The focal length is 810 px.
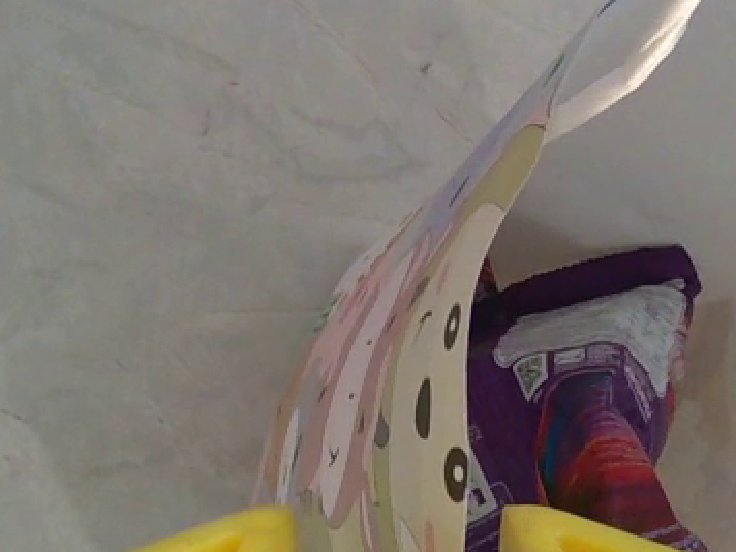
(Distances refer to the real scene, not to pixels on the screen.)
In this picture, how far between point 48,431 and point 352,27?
22.5cm

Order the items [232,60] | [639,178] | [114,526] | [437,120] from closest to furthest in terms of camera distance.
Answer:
[639,178] → [114,526] → [232,60] → [437,120]

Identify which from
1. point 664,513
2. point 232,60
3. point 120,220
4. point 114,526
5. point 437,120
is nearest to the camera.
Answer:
point 664,513

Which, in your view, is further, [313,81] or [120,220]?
[313,81]

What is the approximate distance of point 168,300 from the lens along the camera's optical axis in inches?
13.25

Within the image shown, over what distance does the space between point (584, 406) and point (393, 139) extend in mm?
207

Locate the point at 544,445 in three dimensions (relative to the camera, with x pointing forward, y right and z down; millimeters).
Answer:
(216, 47, 45)

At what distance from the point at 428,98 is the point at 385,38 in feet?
0.12

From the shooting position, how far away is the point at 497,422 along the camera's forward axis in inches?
9.16

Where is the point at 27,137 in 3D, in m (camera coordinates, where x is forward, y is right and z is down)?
(0.329, -0.137, -0.056)

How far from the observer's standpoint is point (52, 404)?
1.033 feet

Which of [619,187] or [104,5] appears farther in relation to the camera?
[104,5]

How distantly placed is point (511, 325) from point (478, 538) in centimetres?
7.8

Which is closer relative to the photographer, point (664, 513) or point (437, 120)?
point (664, 513)

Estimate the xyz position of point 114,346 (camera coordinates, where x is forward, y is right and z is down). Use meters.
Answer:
(0.326, -0.100, 0.028)

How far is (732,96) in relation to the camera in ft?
0.58

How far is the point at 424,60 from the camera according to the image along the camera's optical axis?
0.40 m

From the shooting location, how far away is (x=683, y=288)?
10.60 inches

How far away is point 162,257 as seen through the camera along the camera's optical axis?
338 mm

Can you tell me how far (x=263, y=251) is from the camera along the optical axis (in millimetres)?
354

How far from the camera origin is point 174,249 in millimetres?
341

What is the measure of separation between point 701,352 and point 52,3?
29.8 centimetres

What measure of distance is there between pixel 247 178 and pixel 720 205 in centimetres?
20.2
